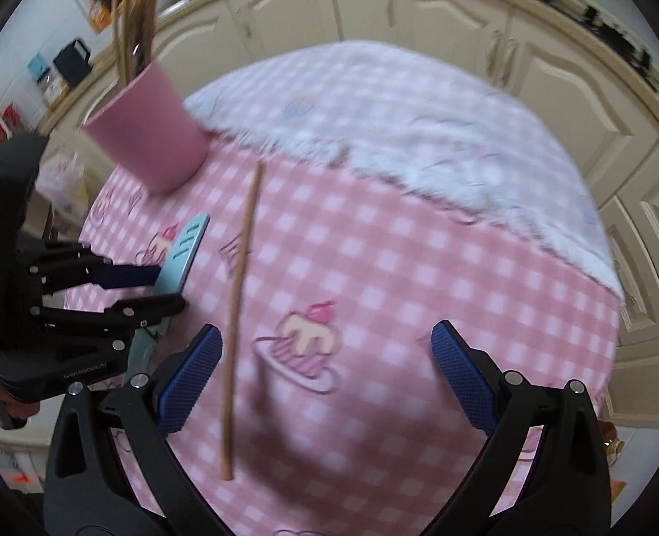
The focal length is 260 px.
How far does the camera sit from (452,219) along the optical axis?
0.507 feet

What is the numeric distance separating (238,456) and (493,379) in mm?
150

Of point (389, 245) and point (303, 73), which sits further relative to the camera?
point (303, 73)

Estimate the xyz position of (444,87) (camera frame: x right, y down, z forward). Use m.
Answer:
(0.112, -0.172, 0.192)

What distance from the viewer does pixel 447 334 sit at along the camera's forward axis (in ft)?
0.341

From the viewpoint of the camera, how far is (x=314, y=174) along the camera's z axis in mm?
183

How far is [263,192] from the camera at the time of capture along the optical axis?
7.29 inches

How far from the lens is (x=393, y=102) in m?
0.192

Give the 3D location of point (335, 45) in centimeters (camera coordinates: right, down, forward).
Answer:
(0.8, -27.9, 24.4)

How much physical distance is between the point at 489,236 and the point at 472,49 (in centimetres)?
65.4

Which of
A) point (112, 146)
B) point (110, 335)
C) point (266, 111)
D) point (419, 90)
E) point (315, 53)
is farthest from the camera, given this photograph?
point (315, 53)

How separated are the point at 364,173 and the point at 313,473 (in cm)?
19.8

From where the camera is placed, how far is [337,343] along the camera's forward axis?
0.144 meters

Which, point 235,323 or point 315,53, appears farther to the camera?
point 315,53

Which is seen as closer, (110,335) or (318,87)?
(110,335)

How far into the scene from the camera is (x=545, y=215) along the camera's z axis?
0.139 metres

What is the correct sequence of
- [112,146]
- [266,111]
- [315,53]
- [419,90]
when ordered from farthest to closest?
[315,53] → [266,111] → [419,90] → [112,146]

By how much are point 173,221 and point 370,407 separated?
8.01 inches

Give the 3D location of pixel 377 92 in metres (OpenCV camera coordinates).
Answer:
(0.045, -0.160, 0.200)

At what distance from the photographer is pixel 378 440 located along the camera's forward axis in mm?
122

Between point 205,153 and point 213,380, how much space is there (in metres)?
0.196

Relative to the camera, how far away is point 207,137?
0.220 m

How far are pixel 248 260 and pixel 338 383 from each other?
9.6 cm
